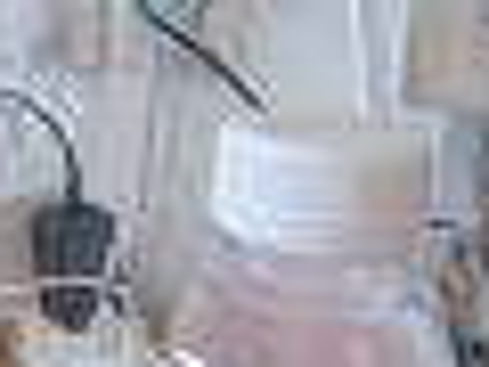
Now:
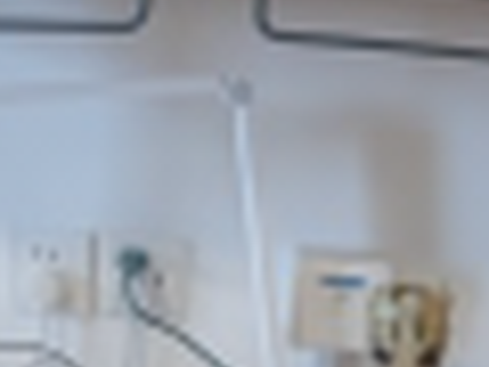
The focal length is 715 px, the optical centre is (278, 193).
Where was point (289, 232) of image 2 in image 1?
out of view
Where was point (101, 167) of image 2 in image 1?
out of view
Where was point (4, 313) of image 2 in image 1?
out of view
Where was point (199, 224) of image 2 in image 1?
out of view
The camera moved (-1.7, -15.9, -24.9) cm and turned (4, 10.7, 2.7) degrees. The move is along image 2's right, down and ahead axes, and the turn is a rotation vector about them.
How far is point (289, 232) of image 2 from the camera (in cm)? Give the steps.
In image 1: out of view, so can't triangulate
Depth ≈ 66.2 cm
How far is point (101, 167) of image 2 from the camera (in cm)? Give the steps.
In image 1: out of view, so can't triangulate
Depth ≈ 64.0 cm
